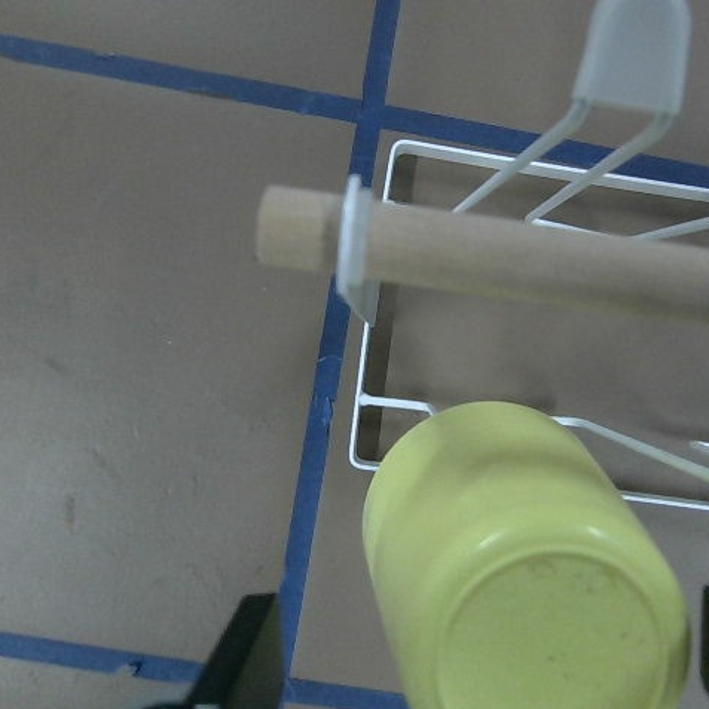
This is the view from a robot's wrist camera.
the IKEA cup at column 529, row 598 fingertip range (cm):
3.6
